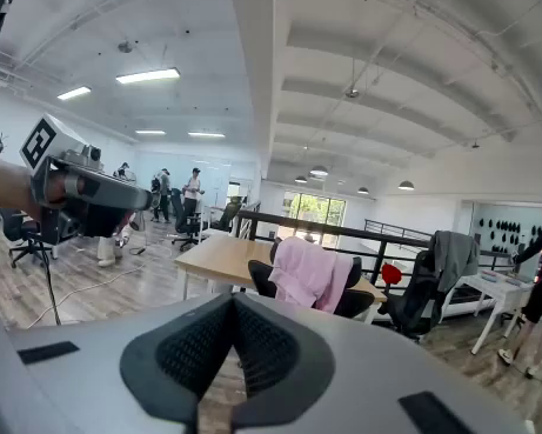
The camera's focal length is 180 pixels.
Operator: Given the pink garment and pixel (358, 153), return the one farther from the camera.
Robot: pixel (358, 153)
